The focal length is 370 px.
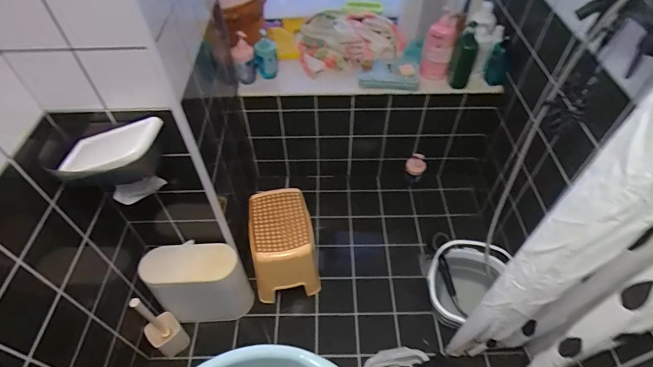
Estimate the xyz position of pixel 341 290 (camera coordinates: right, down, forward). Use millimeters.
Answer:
(62, 436, 1510)

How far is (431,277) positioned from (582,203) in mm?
800

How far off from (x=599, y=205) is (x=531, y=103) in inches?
31.59

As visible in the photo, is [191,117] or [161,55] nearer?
[161,55]

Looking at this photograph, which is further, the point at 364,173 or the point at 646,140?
the point at 364,173

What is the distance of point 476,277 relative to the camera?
138.0 centimetres

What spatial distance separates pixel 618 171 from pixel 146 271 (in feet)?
4.167

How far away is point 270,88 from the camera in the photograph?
1613 millimetres

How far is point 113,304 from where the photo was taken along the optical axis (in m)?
1.182

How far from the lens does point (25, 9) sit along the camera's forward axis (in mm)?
679

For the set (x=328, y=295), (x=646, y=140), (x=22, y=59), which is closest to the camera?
(x=646, y=140)

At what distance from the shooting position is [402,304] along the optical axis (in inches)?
57.34

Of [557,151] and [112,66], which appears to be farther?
[557,151]

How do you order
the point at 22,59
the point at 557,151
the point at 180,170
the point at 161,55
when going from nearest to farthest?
the point at 22,59 < the point at 161,55 < the point at 180,170 < the point at 557,151

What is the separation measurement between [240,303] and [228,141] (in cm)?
66.9

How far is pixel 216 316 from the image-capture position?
1374 mm

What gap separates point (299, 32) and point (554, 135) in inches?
43.38

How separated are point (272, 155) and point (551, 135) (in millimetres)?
1123

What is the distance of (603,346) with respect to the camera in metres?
0.854

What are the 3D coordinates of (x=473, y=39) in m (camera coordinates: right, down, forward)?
(0.528, -0.519, 1.334)

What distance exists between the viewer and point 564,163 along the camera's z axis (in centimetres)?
116.5

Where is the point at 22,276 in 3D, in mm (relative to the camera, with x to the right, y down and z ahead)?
(-1012, 310, 1235)

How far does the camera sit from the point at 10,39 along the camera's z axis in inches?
28.18
